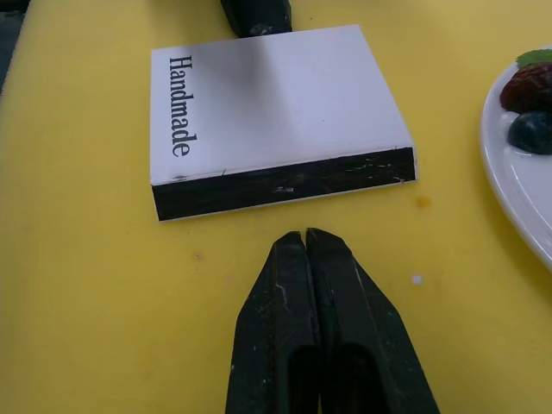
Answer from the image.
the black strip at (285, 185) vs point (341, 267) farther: The black strip at (285, 185)
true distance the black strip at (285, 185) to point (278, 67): 5 centimetres
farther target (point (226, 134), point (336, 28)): Point (336, 28)
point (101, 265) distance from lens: 10 centimetres
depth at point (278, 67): 13 centimetres
